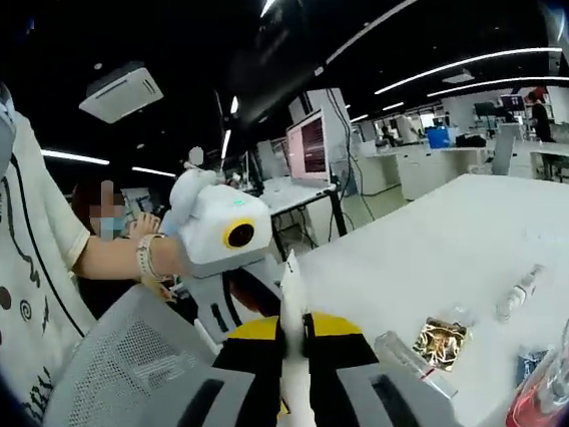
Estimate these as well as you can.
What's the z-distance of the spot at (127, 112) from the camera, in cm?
roughly 197.0 cm
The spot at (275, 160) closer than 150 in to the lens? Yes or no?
no
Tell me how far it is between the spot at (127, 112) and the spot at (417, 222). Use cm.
roughly 313.4 cm
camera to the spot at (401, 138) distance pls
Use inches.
roughly 158.1 in
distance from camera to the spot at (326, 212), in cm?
roughly 208.9 cm
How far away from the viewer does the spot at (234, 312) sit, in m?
roughly 0.153 m
